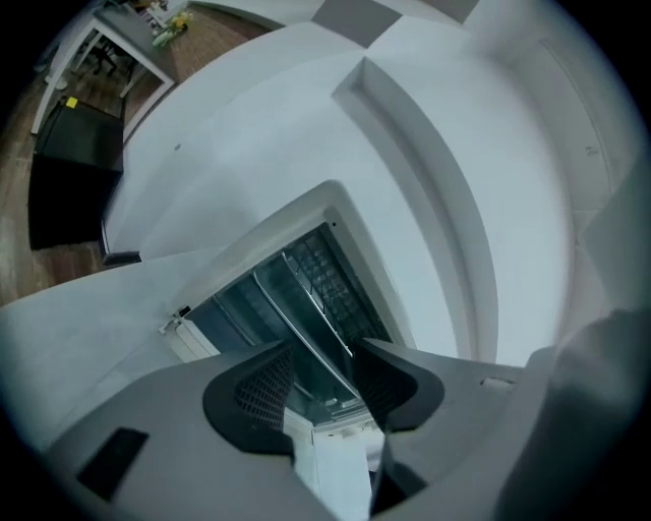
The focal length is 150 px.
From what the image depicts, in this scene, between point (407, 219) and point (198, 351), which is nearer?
point (198, 351)

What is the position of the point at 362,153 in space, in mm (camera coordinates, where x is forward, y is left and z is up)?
(475, -131, 383)

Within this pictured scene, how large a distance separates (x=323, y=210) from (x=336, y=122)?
582 millimetres

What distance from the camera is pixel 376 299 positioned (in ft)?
0.449

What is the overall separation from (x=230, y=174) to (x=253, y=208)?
159mm

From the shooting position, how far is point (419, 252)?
0.527 metres

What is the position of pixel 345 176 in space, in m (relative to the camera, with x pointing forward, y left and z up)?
(0.486, -0.067, 0.288)

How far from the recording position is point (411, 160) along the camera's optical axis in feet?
1.562

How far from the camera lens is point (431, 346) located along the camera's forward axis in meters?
0.589

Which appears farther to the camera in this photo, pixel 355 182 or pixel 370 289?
pixel 355 182

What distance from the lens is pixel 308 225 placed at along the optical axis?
4.84 inches

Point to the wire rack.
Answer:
(328, 273)

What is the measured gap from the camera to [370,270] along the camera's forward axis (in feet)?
0.414

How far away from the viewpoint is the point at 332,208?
4.64 inches

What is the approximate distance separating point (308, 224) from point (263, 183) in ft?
1.495

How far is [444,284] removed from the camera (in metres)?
0.546

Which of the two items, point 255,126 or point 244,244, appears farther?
point 255,126

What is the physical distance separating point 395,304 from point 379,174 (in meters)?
0.510
